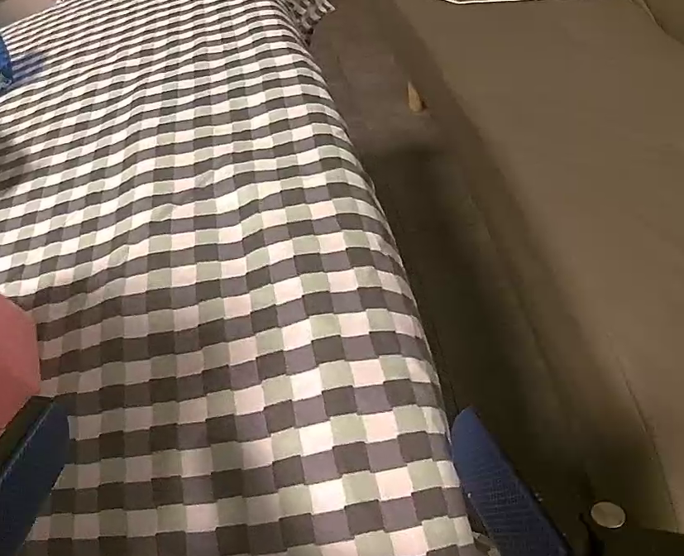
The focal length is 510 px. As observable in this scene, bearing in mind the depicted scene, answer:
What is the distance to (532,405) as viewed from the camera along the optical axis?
2.224ft

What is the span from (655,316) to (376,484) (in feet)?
1.224

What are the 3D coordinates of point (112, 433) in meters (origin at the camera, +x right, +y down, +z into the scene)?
(-0.079, 0.056, 0.161)

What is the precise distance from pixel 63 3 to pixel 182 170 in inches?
15.06

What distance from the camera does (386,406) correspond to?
16.0 centimetres

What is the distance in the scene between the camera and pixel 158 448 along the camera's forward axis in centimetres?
15.7

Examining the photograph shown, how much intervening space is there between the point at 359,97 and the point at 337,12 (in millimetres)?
482

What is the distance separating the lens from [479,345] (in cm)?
74.8

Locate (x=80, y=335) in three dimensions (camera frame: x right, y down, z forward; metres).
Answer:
(-0.104, 0.024, 0.185)

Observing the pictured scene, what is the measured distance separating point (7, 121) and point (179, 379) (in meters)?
0.267

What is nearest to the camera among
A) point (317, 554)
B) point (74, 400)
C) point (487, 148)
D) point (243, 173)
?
point (317, 554)

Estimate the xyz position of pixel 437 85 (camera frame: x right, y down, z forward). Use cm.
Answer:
(14.4, -27.3, 69.0)

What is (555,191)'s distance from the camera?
495mm

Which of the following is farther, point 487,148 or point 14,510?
point 487,148

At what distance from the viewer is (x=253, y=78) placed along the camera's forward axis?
282 mm

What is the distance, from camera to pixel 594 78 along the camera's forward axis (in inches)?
23.65

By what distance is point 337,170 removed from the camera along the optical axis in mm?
228

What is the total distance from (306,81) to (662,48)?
719 mm

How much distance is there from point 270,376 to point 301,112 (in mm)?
148

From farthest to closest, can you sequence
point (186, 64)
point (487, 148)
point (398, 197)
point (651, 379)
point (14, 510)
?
point (398, 197) > point (487, 148) > point (651, 379) > point (186, 64) > point (14, 510)

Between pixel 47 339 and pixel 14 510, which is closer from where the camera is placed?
pixel 14 510

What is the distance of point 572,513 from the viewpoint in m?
0.075

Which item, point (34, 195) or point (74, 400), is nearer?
point (74, 400)
